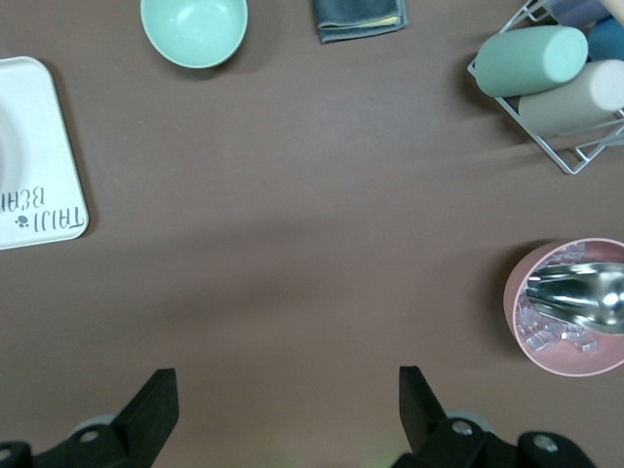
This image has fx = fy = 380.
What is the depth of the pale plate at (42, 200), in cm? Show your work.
Real size ≈ 26.1 cm
Opposite edges: (44, 66), (44, 243)
Size in pixels = 243 - 66 = 177 px
Depth = focal length · real size / size in pixels = 380 · 26.1 / 177 = 56.0 cm
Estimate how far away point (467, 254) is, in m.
0.586
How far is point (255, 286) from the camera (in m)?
0.598
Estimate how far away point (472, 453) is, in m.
0.094
